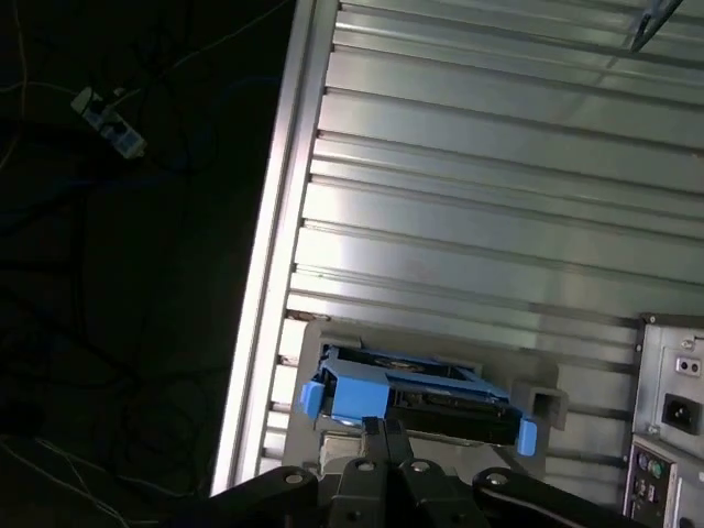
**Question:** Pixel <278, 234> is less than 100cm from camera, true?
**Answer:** Yes.

